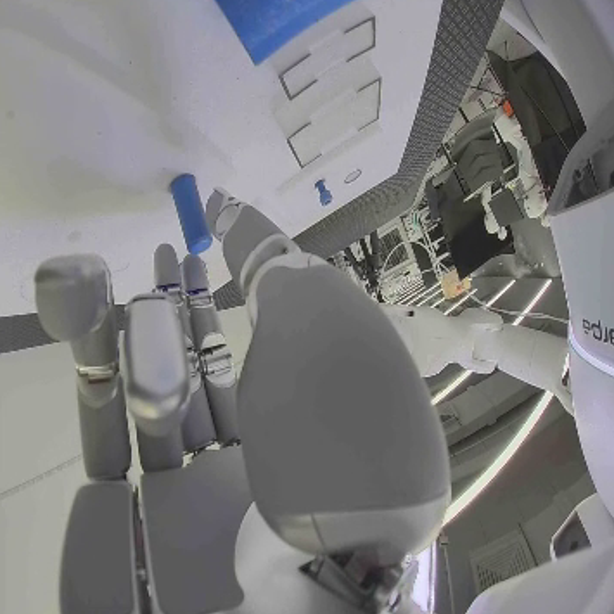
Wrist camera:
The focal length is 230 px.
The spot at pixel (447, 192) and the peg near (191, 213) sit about 245 cm from each other.
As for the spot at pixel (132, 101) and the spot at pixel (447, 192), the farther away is the spot at pixel (447, 192).
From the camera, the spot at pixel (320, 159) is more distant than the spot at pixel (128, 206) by 8 cm.
